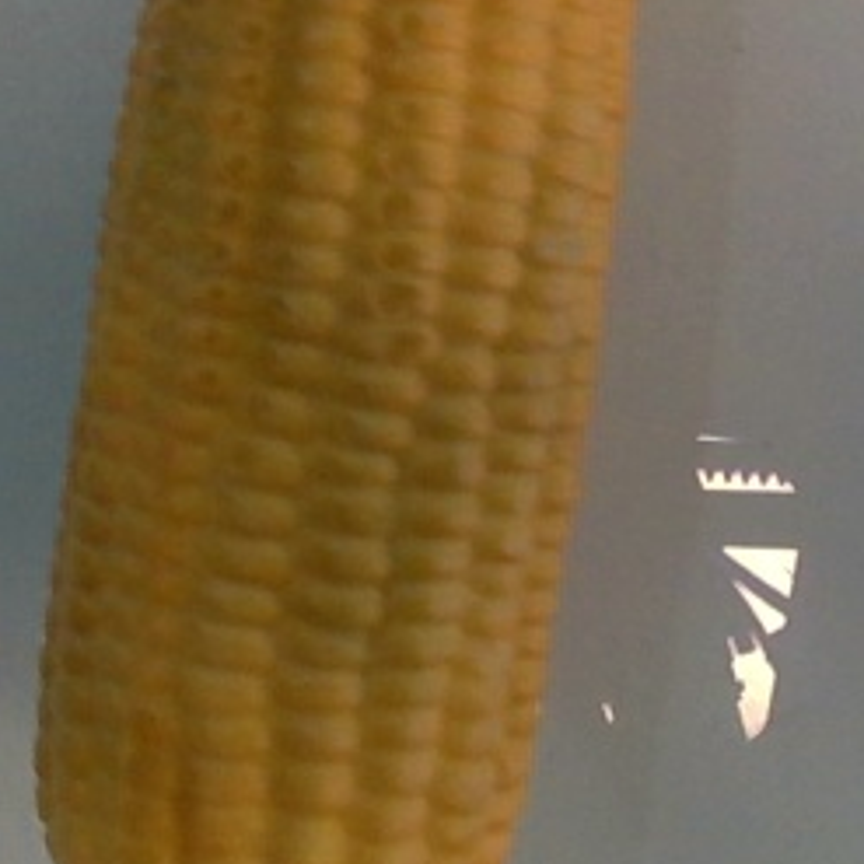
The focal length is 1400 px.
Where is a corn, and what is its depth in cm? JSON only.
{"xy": [369, 127], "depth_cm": 11.8}
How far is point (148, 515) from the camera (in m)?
0.12
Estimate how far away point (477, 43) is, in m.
0.12
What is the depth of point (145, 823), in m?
0.12
